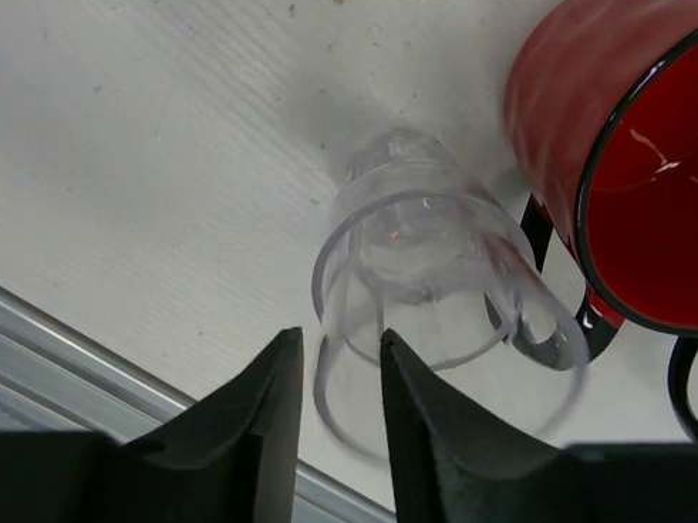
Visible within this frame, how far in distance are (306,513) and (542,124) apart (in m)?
0.27

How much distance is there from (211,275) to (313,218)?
0.173 feet

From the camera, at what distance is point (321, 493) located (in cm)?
32.4

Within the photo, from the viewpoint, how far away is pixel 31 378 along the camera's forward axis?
0.27 metres

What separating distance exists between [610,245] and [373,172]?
0.08 meters

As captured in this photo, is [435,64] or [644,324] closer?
[644,324]

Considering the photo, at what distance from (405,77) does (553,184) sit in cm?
7.5

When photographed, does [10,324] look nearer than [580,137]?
No

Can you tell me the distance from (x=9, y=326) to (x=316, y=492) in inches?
7.26

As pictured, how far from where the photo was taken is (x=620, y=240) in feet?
0.59

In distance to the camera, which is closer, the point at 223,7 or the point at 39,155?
the point at 223,7

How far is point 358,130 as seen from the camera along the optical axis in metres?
0.21

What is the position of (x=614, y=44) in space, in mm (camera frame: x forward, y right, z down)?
(131, 63, -52)

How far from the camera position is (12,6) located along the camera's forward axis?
180 millimetres

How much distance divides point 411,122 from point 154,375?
0.569 feet

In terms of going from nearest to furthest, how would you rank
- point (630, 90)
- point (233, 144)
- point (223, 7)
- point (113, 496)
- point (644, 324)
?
point (113, 496), point (630, 90), point (644, 324), point (223, 7), point (233, 144)

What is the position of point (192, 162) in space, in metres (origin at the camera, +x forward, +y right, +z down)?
(0.212, -0.060, -0.038)

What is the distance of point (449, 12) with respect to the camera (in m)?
0.18

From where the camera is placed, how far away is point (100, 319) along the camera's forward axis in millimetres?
253

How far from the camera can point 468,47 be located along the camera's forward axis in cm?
19.1

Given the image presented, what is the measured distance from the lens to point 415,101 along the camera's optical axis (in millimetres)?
201

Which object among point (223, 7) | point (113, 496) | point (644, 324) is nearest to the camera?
point (113, 496)

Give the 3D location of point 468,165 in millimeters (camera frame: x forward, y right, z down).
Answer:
(215, 46, -37)
